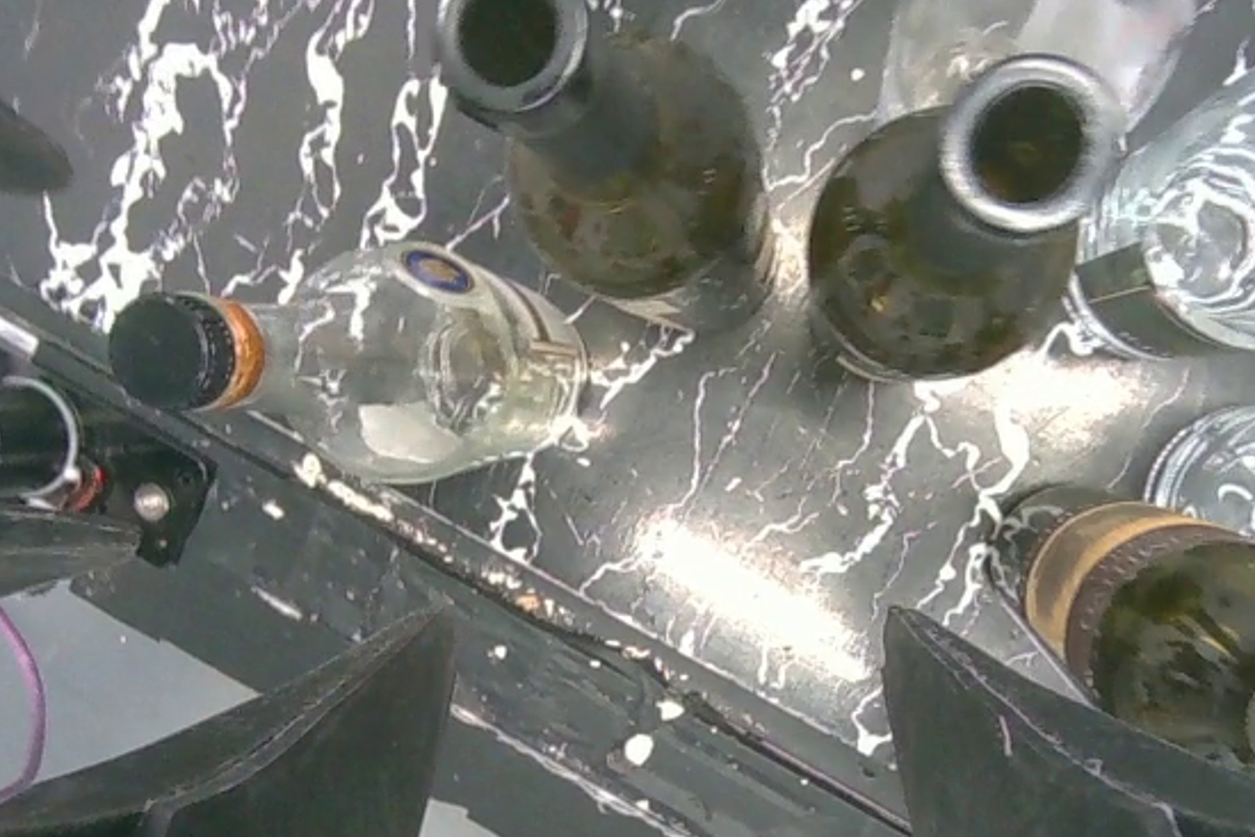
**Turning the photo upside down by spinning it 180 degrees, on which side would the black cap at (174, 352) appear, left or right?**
Right.

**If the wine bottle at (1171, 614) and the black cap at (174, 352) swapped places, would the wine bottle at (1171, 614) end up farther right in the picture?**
No.

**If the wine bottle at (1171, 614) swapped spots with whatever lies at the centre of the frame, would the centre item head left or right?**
Right.

